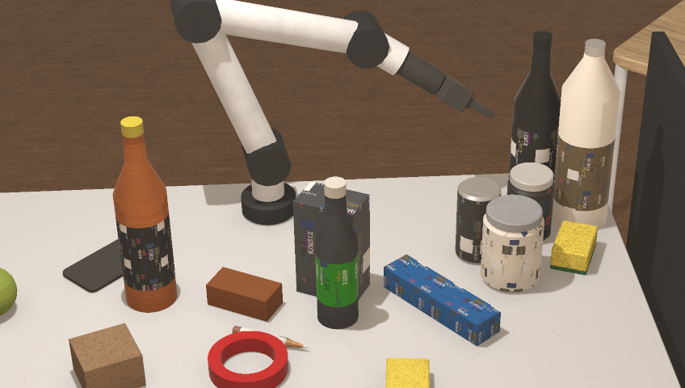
- Which one is more in the foreground, the sponge at (573, 247) or the point at (498, 162)?
- The sponge at (573, 247).
- Depth of the jar at (512, 243) from the viewer?
- 1.9m.
- The point at (177, 385) closer than 3m to the lens? (Y/N)
- Y.
- If you measured from the camera, how much farther would the point at (489, 55) be than the box at (442, 300)?
- 2.1m.
- camera to the bottle at (536, 110) distance pls
- 2.1m.
- Tell me how far into the scene the point at (115, 313) sits, measured from the camera.
- 2.0m.
- At what distance from the camera does the point at (581, 164) appear?
- 2.1m.
